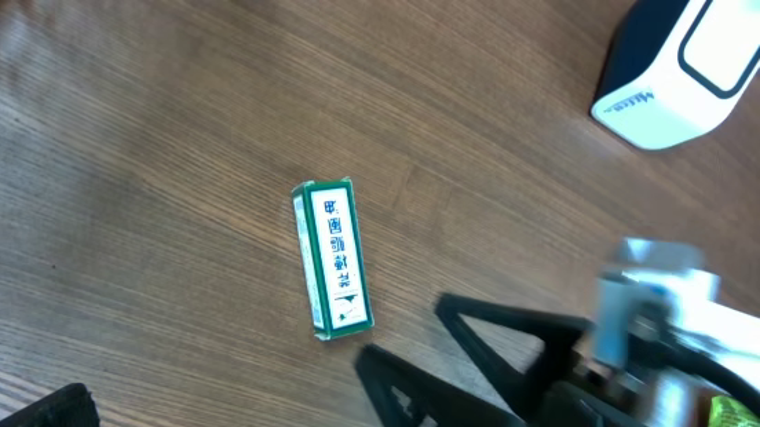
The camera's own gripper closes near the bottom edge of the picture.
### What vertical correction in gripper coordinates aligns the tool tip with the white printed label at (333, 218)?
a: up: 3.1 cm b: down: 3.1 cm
b

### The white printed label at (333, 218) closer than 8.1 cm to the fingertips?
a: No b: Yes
a

